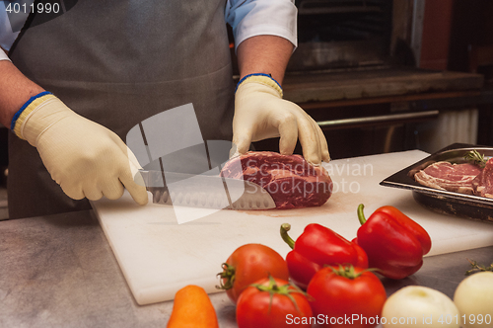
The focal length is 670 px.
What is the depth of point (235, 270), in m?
0.685
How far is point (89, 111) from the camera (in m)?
1.072
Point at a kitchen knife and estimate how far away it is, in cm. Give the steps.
Pixel: (205, 191)
Edges: (144, 183), (273, 200)
Apparent span = √((273 - 144)² + (200 - 183)²) = 130 px
Physical span ≈ 18.6 cm
Depth = focal length × physical span / apparent span = 670 × 18.6 / 130 = 95.9 cm
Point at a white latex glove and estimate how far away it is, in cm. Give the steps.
Pixel: (81, 153)
Edges: (29, 114), (146, 203)
Apparent span = √((146 - 29)² + (203 - 114)²) = 147 px
Physical span ≈ 20.1 cm
Depth = focal length × physical span / apparent span = 670 × 20.1 / 147 = 91.6 cm
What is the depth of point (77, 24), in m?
1.053
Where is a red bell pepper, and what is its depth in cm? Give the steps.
Pixel: (318, 252)
Edges: (288, 253), (364, 251)
Apparent span = √((364 - 288)² + (253 - 251)²) = 76 px
Physical span ≈ 7.9 cm
Depth = focal length × physical span / apparent span = 670 × 7.9 / 76 = 69.6 cm
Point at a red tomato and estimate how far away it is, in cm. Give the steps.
Pixel: (250, 268)
Edges: (221, 281), (281, 256)
Apparent span = √((281 - 221)² + (281 - 256)²) = 65 px
Physical span ≈ 6.6 cm
Depth = focal length × physical span / apparent span = 670 × 6.6 / 65 = 68.0 cm
